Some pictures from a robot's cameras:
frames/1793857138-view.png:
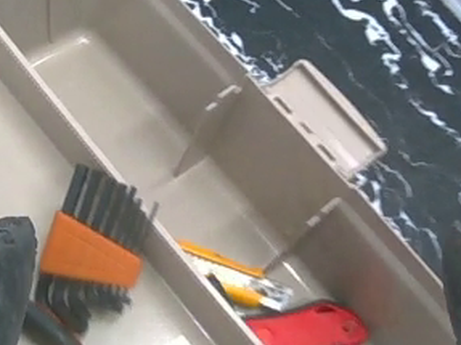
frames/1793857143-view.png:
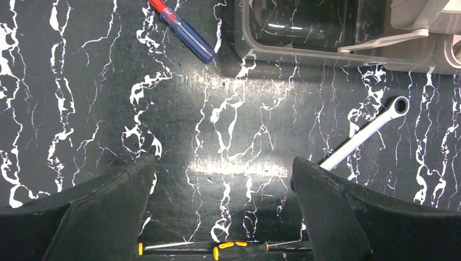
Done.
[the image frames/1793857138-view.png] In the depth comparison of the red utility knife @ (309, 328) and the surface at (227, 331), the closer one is the surface at (227, 331).
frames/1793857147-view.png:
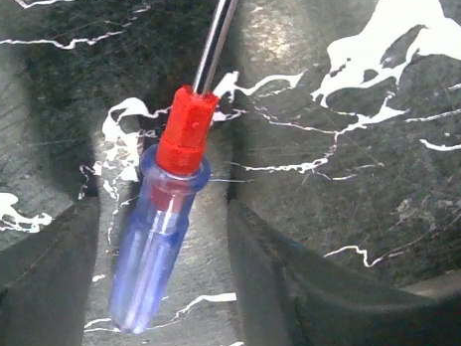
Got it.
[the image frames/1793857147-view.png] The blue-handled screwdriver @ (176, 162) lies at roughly 124 mm from the camera.
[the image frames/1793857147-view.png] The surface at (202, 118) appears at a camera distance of 120 mm.
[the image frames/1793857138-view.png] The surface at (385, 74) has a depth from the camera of 643 mm.
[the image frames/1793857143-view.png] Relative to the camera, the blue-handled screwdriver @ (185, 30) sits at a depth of 291 mm.
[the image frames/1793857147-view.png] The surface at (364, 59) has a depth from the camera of 126 mm.
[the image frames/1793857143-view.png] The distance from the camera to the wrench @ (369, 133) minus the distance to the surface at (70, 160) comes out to 69 mm.
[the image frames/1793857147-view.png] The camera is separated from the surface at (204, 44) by 115 mm.
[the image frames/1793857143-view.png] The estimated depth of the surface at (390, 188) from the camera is 392 mm.
